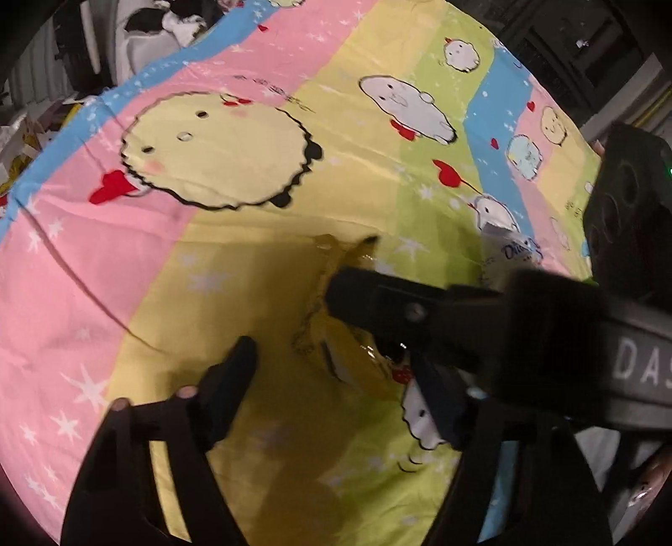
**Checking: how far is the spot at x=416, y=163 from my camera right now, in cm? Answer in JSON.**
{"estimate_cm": 22.9}

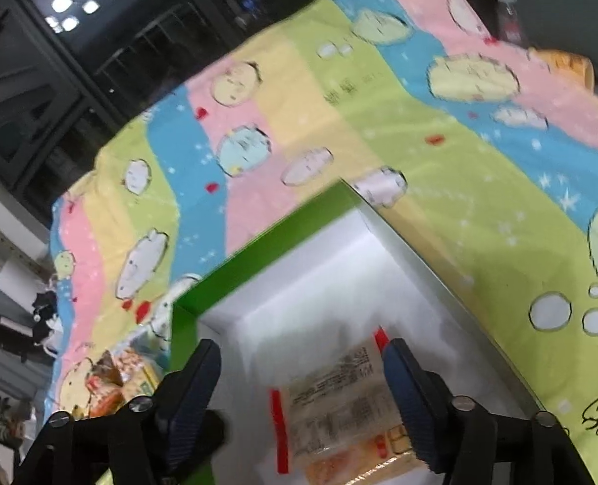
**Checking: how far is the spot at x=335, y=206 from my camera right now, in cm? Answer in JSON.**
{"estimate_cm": 26.6}

